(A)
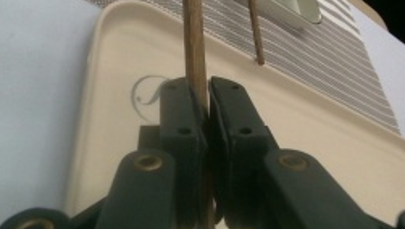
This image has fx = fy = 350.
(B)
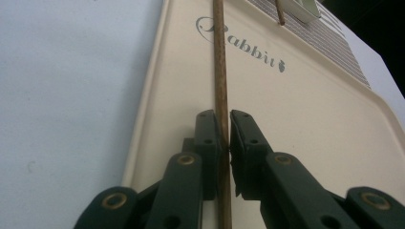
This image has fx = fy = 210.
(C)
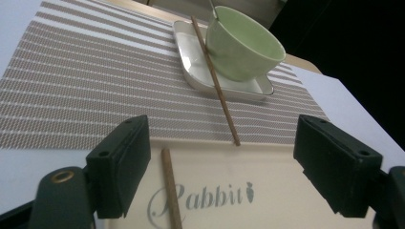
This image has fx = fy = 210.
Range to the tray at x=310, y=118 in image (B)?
19 centimetres
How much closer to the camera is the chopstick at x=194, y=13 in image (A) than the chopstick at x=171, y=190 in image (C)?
4 centimetres
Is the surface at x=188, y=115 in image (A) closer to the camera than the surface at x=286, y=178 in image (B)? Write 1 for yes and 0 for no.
0
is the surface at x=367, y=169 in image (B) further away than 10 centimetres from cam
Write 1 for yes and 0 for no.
1
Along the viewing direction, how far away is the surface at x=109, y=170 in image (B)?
9 centimetres
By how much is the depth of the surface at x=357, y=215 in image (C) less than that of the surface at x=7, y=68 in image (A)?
7 centimetres
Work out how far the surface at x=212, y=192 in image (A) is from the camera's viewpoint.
9 centimetres
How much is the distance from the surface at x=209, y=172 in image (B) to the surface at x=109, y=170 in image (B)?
4 centimetres
